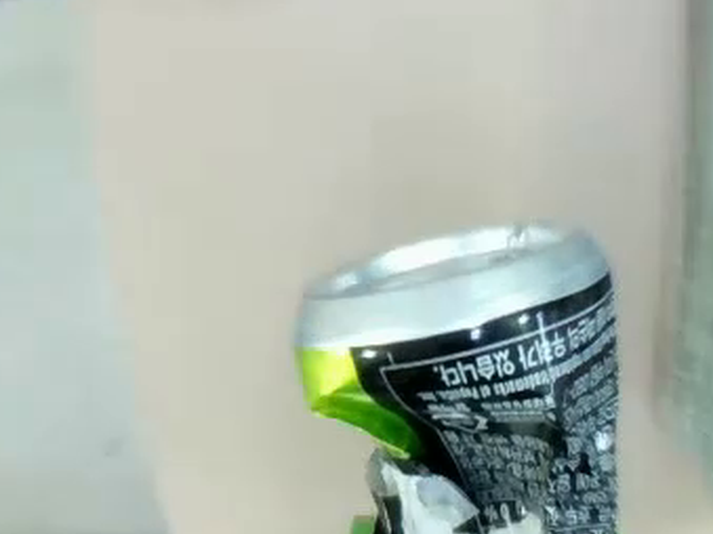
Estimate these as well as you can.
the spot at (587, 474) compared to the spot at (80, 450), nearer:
the spot at (587, 474)
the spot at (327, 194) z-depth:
35 centimetres
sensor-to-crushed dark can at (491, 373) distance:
10 centimetres
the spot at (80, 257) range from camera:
131 centimetres
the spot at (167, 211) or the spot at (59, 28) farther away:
the spot at (59, 28)
